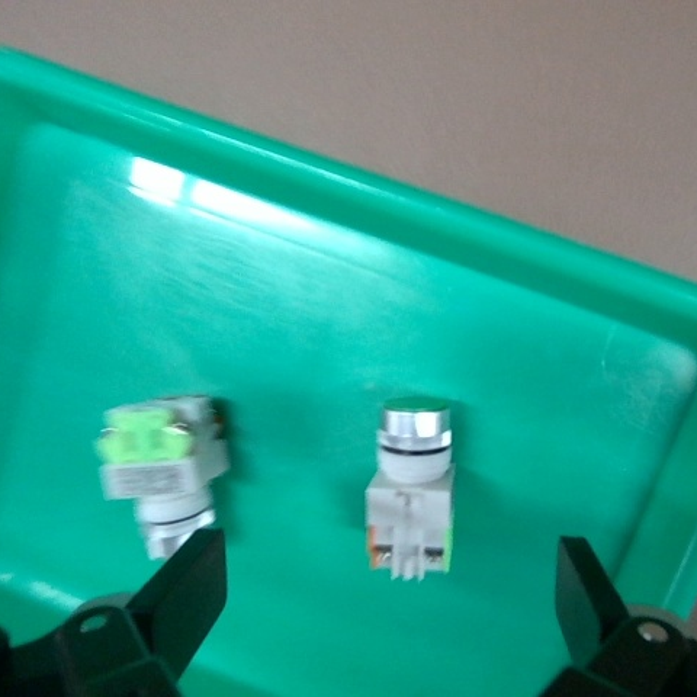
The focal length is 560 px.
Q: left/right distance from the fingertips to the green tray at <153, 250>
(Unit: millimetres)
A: 104 millimetres left
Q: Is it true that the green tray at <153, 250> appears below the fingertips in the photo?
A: no
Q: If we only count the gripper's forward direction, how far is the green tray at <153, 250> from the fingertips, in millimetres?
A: 78 millimetres
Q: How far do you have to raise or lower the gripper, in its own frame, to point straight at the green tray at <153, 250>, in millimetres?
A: 99 millimetres up
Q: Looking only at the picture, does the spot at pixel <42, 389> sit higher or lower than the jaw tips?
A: higher
